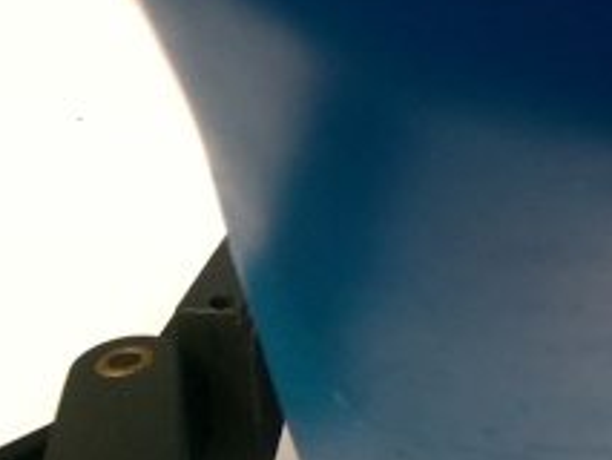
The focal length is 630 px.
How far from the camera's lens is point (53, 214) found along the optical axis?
20.8 cm

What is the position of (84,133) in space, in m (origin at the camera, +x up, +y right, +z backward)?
(0.034, -0.075, -0.228)

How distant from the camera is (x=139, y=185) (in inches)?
8.36

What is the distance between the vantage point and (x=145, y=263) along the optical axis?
195 millimetres

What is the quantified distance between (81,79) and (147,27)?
3.5 cm

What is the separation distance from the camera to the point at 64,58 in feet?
0.83

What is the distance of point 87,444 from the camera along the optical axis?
6.4 cm

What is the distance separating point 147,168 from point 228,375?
0.477 feet

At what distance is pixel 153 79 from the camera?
24.1 cm

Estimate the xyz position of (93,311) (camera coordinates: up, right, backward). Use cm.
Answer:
(-2.3, -5.9, -18.7)

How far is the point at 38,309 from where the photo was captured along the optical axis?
0.19 metres

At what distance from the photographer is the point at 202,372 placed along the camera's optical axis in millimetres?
83

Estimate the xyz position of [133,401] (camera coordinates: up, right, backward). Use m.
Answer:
(-0.018, -0.018, -0.070)

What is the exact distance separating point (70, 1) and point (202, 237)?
14.0 centimetres

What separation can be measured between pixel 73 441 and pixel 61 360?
0.405ft

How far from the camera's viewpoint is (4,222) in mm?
208
